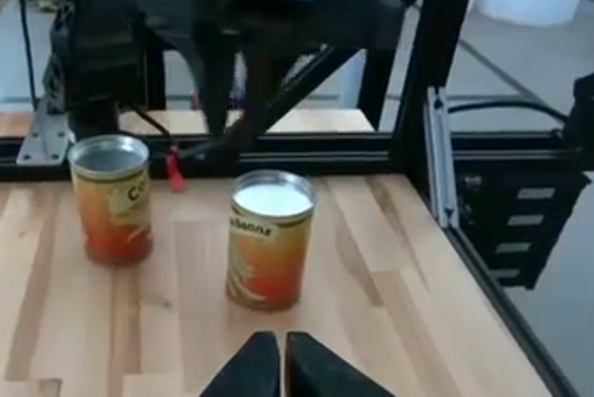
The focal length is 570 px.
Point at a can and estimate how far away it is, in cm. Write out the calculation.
Pixel: (273, 193)
Edge pixels: (259, 308), (276, 171)
Span in pixels = sqrt((276 - 259)^2 + (308 - 171)^2) = 138 px
Actual span ≈ 11.4 cm
Depth = focal length * actual span / span in pixels = 570 * 11.4 / 138 = 47.1 cm
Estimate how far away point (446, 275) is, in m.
0.530
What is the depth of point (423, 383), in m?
0.425
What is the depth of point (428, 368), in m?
0.438
